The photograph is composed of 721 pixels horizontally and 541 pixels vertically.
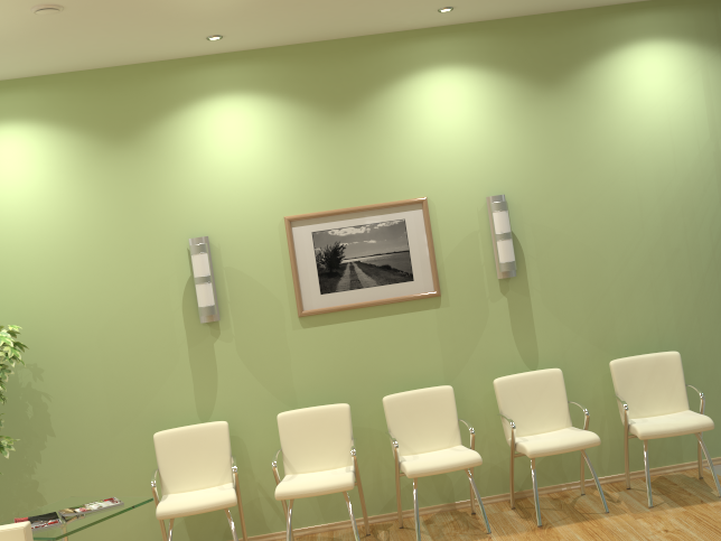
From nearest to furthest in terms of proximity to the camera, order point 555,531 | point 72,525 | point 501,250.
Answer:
point 72,525 < point 555,531 < point 501,250

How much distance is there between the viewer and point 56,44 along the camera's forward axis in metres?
5.98

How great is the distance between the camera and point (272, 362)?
6.86 metres

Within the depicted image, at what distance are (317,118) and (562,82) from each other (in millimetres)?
1751

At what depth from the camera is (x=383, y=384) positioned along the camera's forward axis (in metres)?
6.90

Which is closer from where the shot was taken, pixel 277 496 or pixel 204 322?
pixel 277 496

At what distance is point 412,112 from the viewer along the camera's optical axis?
6.89 m

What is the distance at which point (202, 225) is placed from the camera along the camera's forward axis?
6.83 metres

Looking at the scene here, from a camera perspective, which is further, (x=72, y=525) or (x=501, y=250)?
(x=501, y=250)

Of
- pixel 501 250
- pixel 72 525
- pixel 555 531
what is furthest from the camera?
pixel 501 250

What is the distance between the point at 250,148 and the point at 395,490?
101 inches

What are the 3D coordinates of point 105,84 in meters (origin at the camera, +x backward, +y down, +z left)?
(-6.79, -1.26, 1.73)

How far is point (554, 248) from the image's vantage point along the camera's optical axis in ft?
22.8

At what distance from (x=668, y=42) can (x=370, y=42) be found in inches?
84.3

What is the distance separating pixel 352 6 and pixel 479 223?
180cm

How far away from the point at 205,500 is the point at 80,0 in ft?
9.89

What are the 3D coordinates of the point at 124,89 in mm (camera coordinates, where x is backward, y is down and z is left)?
(-6792, -1233, 1599)

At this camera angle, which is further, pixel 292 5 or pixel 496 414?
pixel 496 414

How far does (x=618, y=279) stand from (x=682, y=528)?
6.17ft

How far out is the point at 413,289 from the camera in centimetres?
690

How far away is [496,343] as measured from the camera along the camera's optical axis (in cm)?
694

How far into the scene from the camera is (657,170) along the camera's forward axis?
698 centimetres

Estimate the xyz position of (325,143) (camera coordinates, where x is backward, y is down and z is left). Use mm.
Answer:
(-6862, -876, 243)
